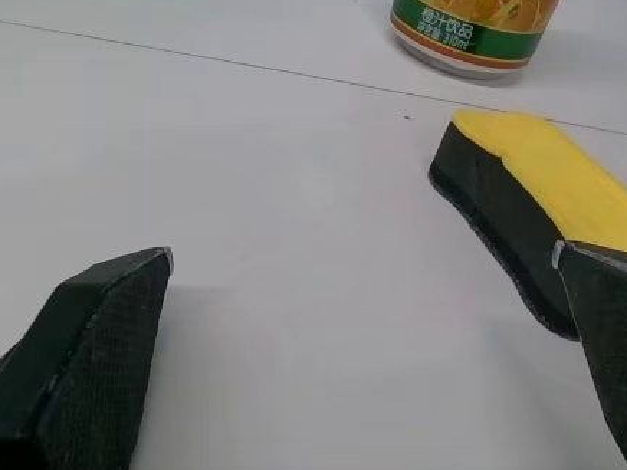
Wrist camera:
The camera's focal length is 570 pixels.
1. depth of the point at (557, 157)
6.2 inches
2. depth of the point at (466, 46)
9.1 inches
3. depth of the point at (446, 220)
6.5 inches
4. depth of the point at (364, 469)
3.9 inches
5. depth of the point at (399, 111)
8.2 inches
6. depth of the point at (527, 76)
10.4 inches
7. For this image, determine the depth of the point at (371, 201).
6.4 inches
